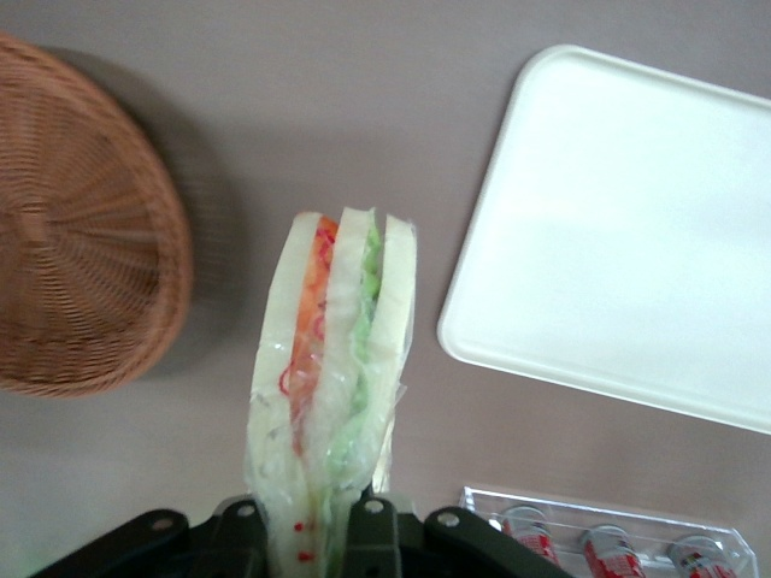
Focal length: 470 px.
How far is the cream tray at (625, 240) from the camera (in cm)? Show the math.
Physical size ≈ 27.9 cm
Edges: (600, 394), (676, 75)
Size in pixels = √((676 - 600)² + (394 - 75)²) = 328 px
Depth = focal length · physical size / size in pixels = 470 · 27.9 / 328 = 40.0 cm
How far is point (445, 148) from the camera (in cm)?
37.1
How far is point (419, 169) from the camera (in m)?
0.377
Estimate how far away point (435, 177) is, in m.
0.379
